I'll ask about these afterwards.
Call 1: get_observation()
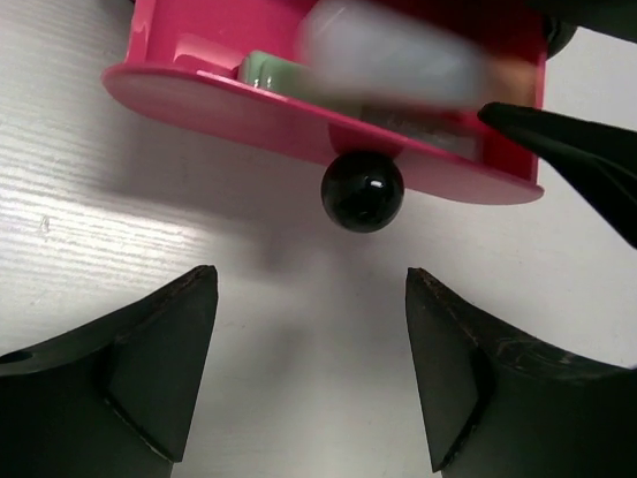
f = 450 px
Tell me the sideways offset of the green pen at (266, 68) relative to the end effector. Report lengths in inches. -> left by 0.6 in
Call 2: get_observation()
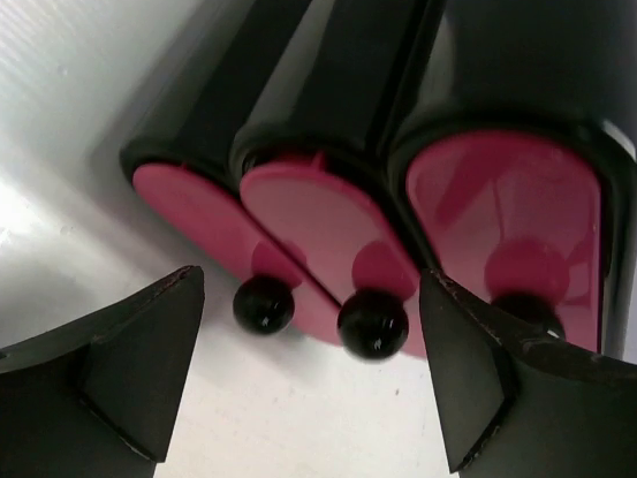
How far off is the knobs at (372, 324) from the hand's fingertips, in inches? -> approximately 1.9 in
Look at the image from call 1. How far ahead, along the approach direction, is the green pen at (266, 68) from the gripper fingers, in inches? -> approximately 2.3 in
